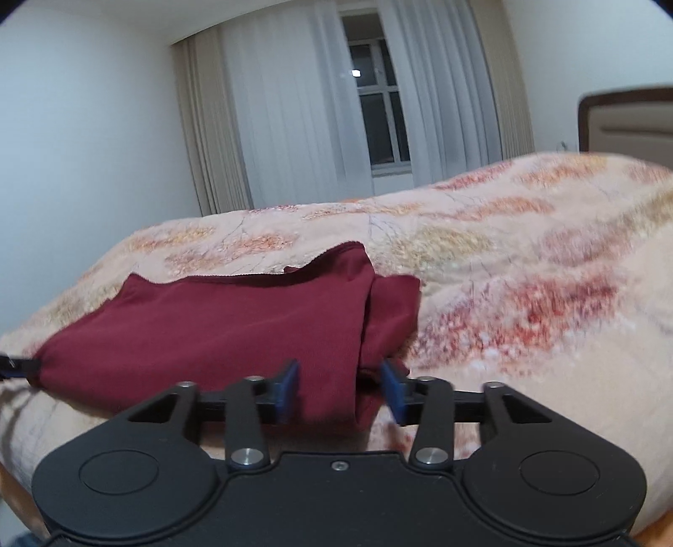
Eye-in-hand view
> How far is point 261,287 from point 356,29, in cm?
333.9 cm
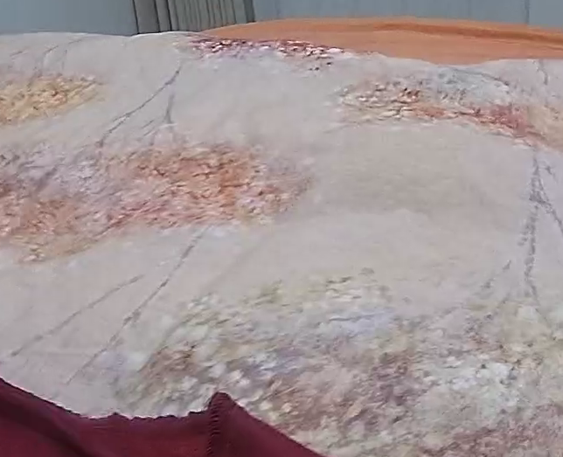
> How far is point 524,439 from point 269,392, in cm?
10.5 cm
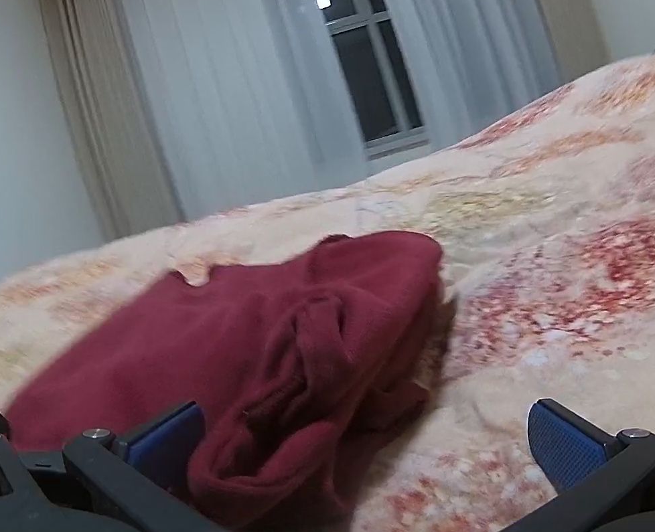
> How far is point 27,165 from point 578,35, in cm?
315.1 cm
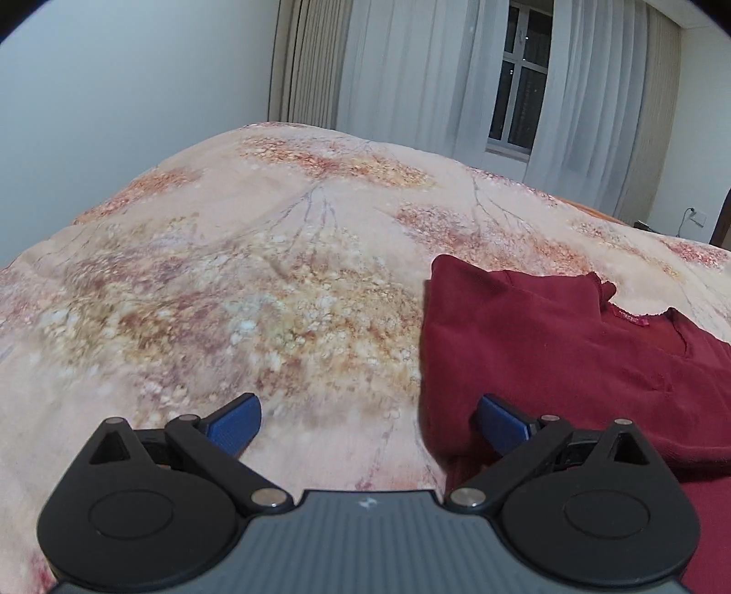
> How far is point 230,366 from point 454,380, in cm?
11.2 cm
